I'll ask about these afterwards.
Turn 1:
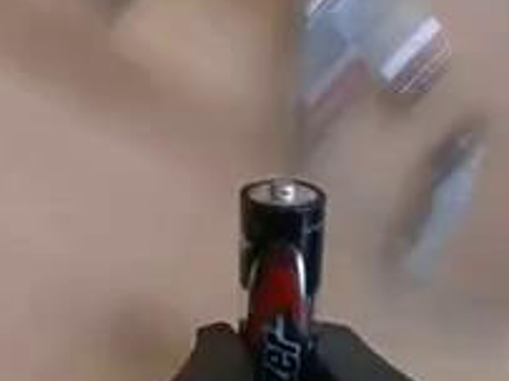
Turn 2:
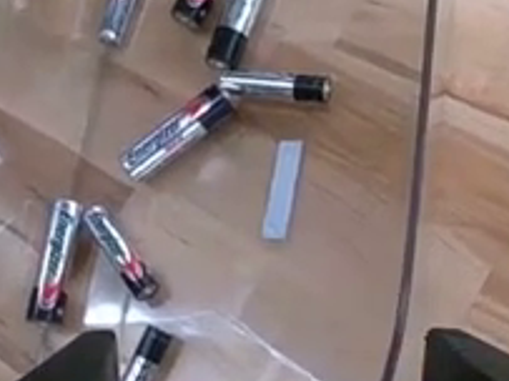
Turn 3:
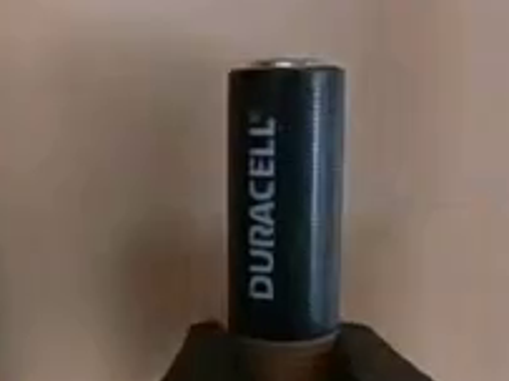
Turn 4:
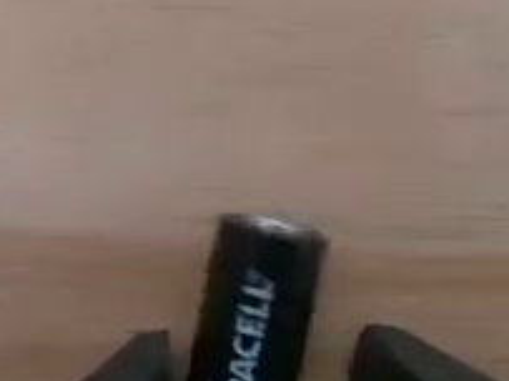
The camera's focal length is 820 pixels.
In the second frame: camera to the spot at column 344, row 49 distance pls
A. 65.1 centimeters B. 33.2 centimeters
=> B.
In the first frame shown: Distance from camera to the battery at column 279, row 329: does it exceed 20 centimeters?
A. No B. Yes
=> A.
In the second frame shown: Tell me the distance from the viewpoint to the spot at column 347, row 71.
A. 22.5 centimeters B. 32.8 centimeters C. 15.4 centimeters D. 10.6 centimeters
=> B.
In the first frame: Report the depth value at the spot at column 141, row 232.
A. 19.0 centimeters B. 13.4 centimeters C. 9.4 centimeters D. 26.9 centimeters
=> D.
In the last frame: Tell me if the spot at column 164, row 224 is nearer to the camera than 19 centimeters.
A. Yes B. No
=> A.
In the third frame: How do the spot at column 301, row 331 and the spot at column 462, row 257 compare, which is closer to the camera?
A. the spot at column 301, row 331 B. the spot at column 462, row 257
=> A.
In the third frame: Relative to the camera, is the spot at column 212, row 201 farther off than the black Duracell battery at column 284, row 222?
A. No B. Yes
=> B.
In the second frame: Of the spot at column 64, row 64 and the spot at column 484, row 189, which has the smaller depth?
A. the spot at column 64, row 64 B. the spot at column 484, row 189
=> B.
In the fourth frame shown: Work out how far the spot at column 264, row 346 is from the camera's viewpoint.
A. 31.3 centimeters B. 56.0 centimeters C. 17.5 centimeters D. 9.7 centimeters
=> D.
